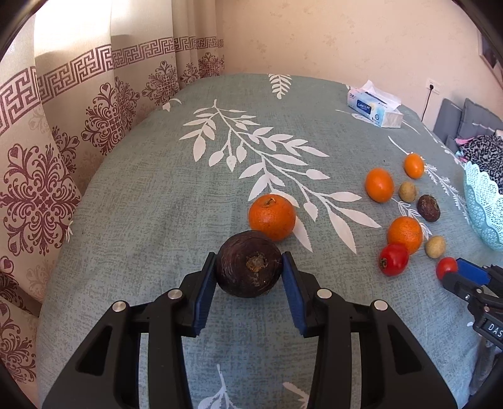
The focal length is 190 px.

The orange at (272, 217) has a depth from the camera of 14.3 cm.
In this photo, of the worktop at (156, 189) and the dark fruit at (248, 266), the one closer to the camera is the dark fruit.
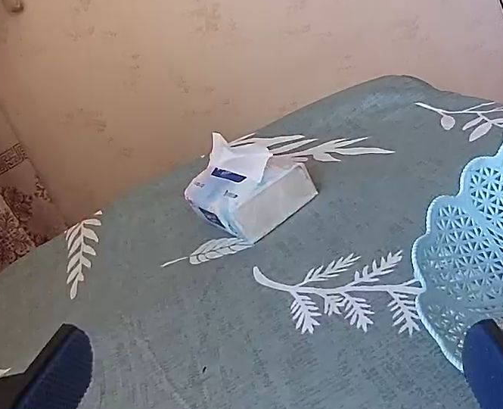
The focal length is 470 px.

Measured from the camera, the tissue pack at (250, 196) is 43.9 cm away.
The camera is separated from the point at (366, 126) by 56.7 cm.
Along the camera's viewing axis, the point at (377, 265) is 34.0 cm out.
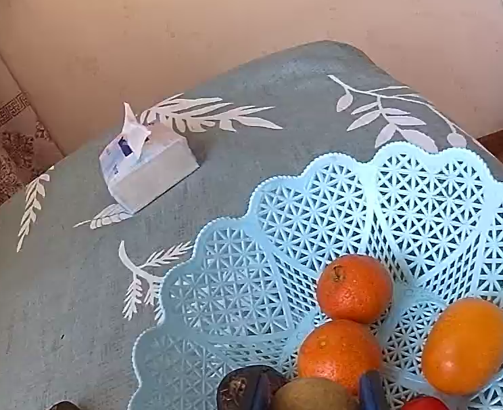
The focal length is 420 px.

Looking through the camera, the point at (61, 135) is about 124.0 cm away.
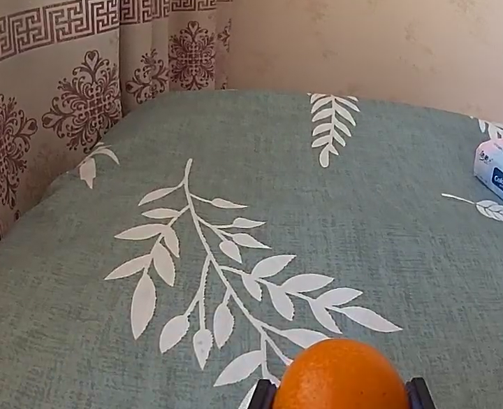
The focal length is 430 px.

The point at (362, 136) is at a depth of 50.9 cm.
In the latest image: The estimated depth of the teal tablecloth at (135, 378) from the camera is 23.4 cm.
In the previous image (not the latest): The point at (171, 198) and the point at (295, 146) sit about 13.4 cm from each other.
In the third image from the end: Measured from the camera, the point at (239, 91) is 124.2 cm away.
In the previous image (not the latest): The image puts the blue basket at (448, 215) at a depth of 20.6 cm.
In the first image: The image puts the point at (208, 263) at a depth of 10.2 cm.
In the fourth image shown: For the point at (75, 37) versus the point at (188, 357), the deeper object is the point at (75, 37).
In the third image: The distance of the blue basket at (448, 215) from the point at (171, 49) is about 110.7 cm.
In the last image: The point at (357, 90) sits 116.5 cm from the camera.
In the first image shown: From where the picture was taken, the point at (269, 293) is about 12.9 cm away.
